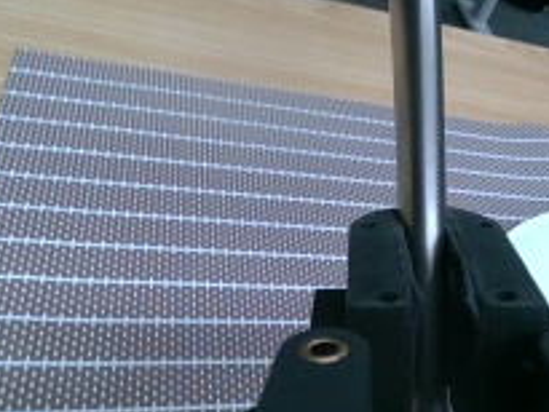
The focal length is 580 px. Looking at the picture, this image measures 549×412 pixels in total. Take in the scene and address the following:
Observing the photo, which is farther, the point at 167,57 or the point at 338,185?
the point at 167,57

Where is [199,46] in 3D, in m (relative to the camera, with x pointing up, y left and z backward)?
(0.068, 0.031, -0.258)

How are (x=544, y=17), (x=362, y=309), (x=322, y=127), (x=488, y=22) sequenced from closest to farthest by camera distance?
(x=362, y=309)
(x=322, y=127)
(x=488, y=22)
(x=544, y=17)

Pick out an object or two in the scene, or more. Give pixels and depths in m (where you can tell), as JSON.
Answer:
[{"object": "striped placemat", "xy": [167, 215], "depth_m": 0.192}, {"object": "metal utensil", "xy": [416, 68]}]

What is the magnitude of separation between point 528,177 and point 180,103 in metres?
0.15

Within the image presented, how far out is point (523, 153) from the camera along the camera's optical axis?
260 mm

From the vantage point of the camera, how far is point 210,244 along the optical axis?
0.19 meters

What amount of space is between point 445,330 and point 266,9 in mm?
237

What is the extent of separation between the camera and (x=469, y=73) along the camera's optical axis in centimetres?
30.1

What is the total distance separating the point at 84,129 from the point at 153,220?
0.147ft

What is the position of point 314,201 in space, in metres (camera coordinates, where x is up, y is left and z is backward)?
(0.001, -0.015, -0.210)

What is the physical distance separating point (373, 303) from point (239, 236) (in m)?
0.12

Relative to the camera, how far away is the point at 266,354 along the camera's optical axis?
165 mm

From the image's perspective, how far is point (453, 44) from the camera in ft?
1.04

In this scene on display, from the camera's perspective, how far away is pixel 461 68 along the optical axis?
30.2 cm

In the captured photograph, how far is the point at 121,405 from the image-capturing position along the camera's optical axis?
148 millimetres

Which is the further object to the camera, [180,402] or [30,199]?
[30,199]

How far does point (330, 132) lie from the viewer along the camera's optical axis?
0.24 m
